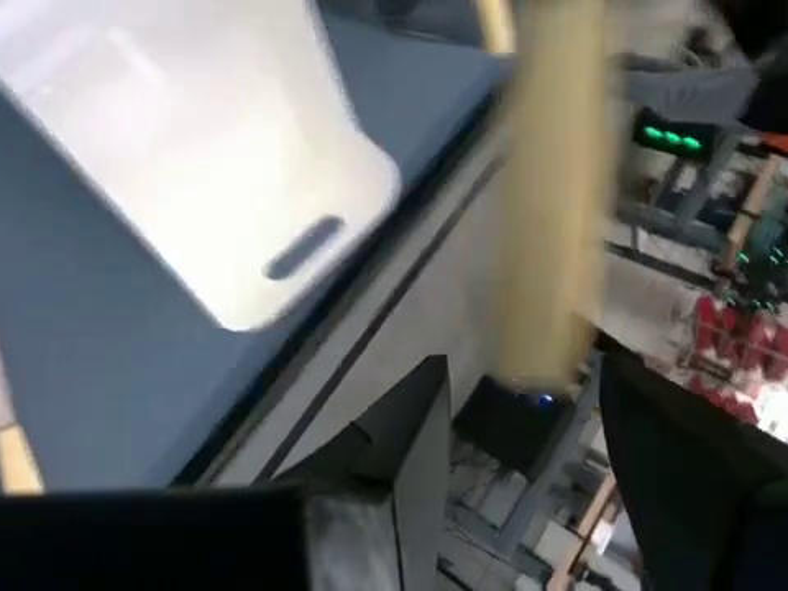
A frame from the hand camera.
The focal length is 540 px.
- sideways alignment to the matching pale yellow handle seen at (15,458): 260 mm to the left.
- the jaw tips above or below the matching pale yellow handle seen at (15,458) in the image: Above.
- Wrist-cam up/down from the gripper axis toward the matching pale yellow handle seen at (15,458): Down.
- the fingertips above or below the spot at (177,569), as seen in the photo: Above.
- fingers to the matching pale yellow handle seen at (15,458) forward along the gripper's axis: 143 mm.
